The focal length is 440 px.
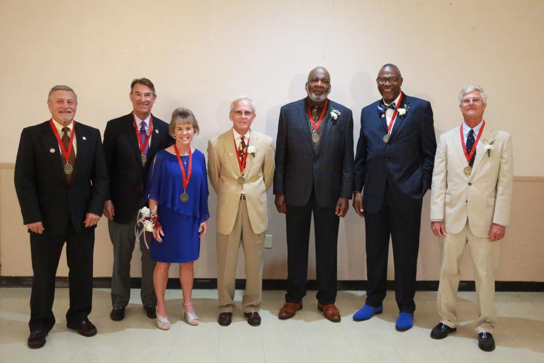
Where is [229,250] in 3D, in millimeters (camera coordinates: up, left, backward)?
(-558, 341, -3557)

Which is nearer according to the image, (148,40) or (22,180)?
(22,180)

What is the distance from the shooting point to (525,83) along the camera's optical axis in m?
4.34

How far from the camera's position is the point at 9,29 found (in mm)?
4090

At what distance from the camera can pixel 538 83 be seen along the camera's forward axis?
14.2ft

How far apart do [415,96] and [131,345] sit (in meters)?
3.35

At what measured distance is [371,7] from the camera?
4207 mm

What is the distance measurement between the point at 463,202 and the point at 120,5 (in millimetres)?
3462

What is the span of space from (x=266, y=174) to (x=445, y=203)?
140 cm

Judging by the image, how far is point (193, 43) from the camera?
13.7ft

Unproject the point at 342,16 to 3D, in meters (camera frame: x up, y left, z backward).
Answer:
(1.58, -0.67, -4.21)

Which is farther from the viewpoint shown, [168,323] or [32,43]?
[32,43]

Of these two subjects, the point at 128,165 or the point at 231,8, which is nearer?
the point at 128,165

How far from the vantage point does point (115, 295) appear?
3682 mm

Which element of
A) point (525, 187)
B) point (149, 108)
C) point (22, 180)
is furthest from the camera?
point (525, 187)

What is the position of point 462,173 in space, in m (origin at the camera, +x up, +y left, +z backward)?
(0.06, -1.41, -3.26)

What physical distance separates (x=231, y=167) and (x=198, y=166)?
0.26m

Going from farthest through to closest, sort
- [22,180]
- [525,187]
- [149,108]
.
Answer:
[525,187]
[149,108]
[22,180]

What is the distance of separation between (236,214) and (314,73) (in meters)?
1.29

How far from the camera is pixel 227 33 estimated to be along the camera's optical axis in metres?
4.17

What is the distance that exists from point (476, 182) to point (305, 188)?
1.27 meters

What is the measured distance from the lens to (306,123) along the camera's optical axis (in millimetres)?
3594

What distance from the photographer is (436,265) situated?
14.8ft
